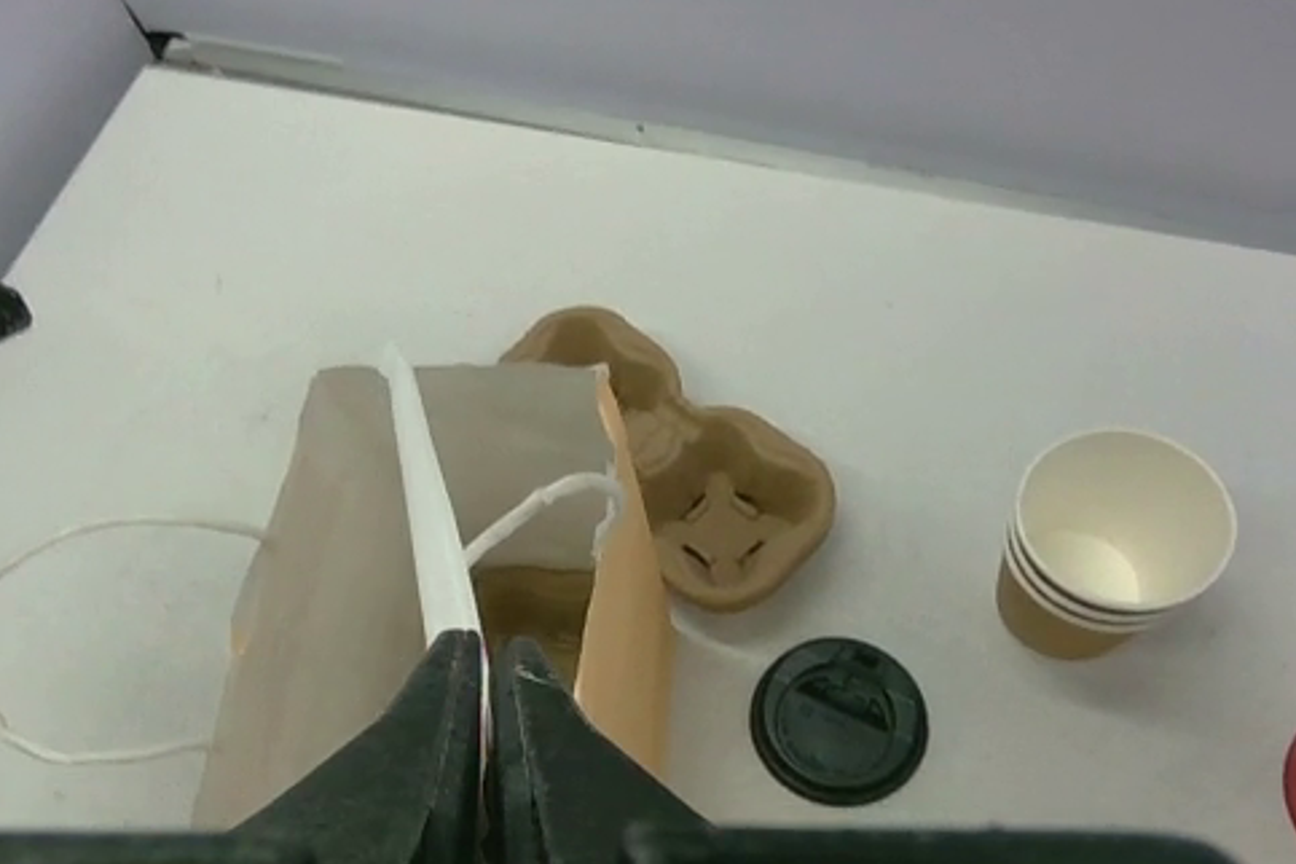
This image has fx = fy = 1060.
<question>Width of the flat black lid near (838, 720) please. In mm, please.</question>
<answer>roughly 89mm</answer>
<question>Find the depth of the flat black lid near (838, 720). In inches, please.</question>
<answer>roughly 21.6in</answer>
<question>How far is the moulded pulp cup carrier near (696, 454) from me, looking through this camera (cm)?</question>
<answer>roughly 59.8cm</answer>
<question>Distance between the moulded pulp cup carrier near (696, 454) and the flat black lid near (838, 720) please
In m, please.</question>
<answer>roughly 0.163m</answer>
